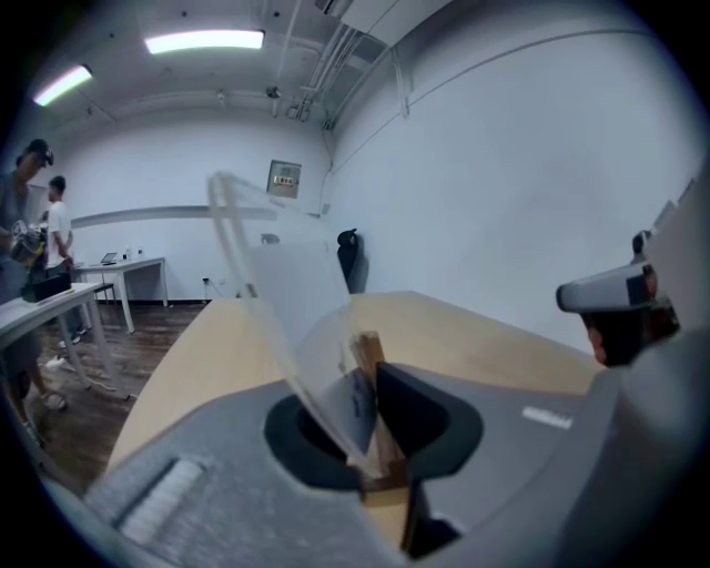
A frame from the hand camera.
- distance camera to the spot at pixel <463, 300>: 27 inches.
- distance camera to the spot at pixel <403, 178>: 39 inches.
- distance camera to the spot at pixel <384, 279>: 48 inches.
